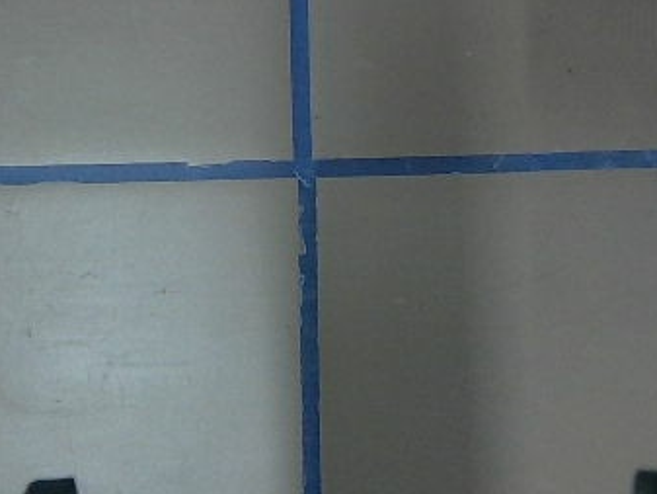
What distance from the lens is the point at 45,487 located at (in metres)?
0.141

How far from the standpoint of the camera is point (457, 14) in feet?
1.575

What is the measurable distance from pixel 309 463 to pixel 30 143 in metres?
0.232

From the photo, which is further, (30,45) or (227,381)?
(227,381)

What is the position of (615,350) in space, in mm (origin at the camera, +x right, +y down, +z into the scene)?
(158, 56, 516)

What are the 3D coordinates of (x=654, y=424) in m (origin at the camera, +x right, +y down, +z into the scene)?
(0.181, 0.098, 0.524)

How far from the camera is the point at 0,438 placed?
49.8 centimetres

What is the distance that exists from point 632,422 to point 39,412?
1.076ft

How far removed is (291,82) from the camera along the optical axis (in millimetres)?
479

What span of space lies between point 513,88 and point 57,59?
245 millimetres

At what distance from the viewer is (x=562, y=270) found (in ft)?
1.661

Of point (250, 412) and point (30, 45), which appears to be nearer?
point (30, 45)

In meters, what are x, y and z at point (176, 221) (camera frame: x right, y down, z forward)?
(-0.082, -0.014, 0.486)

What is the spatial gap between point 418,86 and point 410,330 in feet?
0.438

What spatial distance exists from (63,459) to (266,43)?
253mm

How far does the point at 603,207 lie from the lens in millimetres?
502

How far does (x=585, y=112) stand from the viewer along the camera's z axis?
0.493m

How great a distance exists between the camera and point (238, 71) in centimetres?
47.6

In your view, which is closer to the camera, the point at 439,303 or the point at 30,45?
the point at 30,45

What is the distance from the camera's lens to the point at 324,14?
0.475 m

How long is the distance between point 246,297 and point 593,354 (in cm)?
19.4
